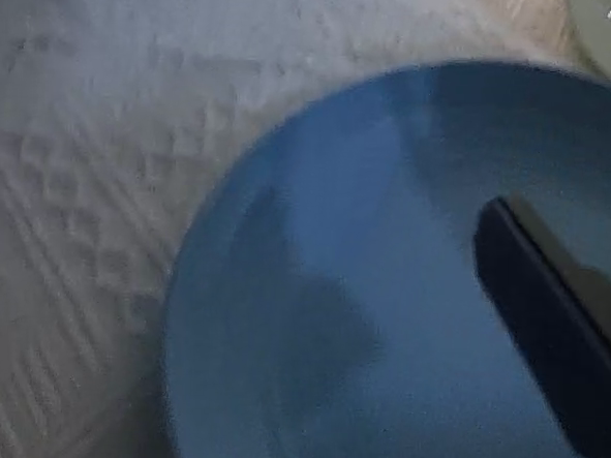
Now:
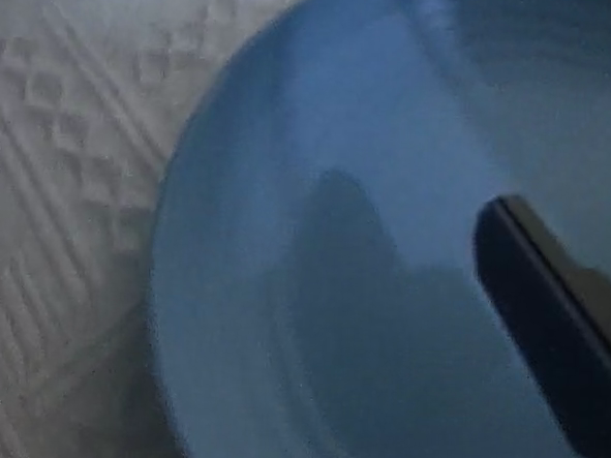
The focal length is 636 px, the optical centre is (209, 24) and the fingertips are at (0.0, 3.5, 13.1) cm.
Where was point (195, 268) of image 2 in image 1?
[202, 341]
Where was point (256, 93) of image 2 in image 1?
[259, 188]
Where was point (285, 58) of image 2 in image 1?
[287, 157]
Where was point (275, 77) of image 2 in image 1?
[277, 173]
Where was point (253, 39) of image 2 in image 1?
[253, 144]
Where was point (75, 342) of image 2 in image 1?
[93, 409]
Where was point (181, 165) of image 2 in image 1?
[189, 253]
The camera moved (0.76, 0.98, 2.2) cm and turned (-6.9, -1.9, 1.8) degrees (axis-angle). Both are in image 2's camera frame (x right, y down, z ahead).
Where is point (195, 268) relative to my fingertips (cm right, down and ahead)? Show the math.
In image 1: (202, 341)
Lens distortion: large, but it has little effect on this depth
Without the rotation = (202, 341) rotated by (6.9, 1.9, -1.8) degrees = (231, 250)
Disparity in x = 231 − 195 = 36 px
Pixels from centre = 231 − 209 = 22 px
Depth = (focal length × move right − pixels from centre × move ahead) / disparity = (636 × 0.76 − 22 × 2.2) / 36 = (483.36 − 48.4) / 36 = 434.96 / 36 = 12.1 cm
Right of the camera ≈ -0.3 cm
Down from the camera ≈ 4.9 cm
Offset = (right, down, depth) − fingertips = (-0.3, 4.9, 12.1) − (0.0, 3.5, 13.1) = (-0.3, 1.4, -1.0) cm
Between the fingers? maybe
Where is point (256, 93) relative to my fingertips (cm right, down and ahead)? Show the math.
In image 1: (259, 188)
Lens distortion: too large to triangulate
Depth by eye ≈ 15.3 cm
Right of the camera = (x − centre x) × depth / focal length = (256 − 209) × 15.3 / 636 = 1.1 cm
Down from the camera = (y − centre y) × depth / focal length = (93 − 24) × 15.3 / 636 = 1.7 cm
Offset = (right, down, depth) − fingertips = (1.1, 1.7, 15.3) − (0.0, 3.5, 13.1) = (1.1, -1.8, 2.2) cm
Between the fingers? no
